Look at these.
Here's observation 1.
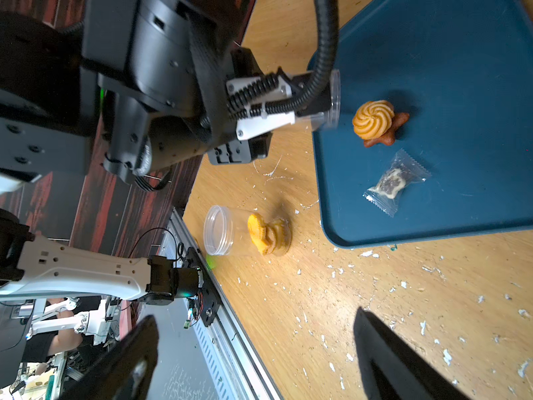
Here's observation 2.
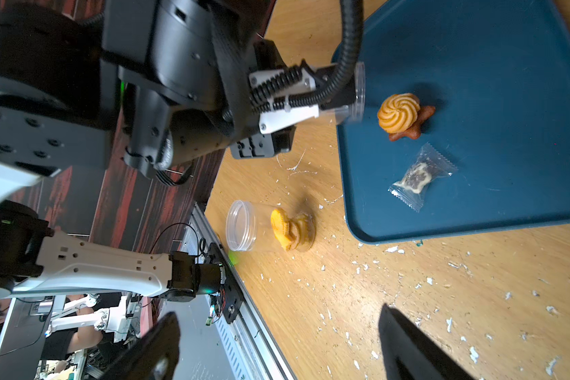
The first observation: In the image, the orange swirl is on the right.
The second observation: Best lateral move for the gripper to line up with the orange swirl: right.
